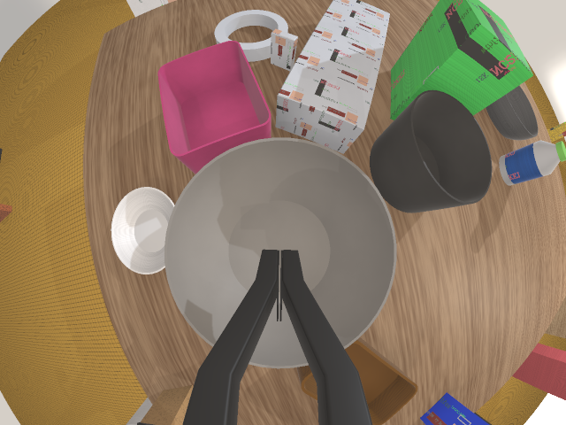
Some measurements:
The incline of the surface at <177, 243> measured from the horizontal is 78°.
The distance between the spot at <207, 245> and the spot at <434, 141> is 295 millimetres.
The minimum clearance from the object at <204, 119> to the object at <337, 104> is 14 millimetres.
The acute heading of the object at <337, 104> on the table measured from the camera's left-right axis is 69°.
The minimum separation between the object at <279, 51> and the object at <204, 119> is 48 millimetres.
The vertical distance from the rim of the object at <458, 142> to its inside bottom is 89 millimetres.
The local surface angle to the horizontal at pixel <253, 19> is 90°.
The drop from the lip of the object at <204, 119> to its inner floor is 70 millimetres.
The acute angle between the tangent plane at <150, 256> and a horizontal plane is 39°.
